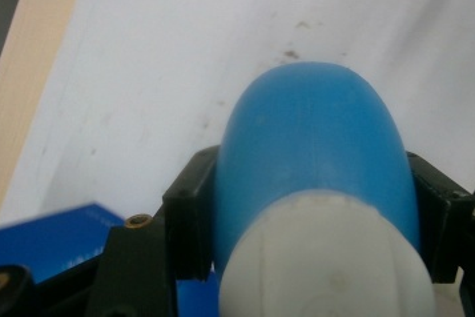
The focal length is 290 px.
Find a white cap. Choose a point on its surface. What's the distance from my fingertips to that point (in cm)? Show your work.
Where the fingertips would meet: at (301, 174), depth ≈ 11.2 cm
White cap: at (325, 263), depth ≈ 5.4 cm
Forward = object depth - fingertip depth = 5.4 - 11.2 = -5.8 cm
Right of the fingertips ≈ -0.1 cm
Down from the fingertips ≈ 1.3 cm
Distance = √(forward² + right² + down²) = √((-5.8)² + (-0.1)² + 1.3²) = 5.9 cm
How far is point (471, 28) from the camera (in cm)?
28.9
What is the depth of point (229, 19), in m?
0.320
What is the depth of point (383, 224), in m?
0.060
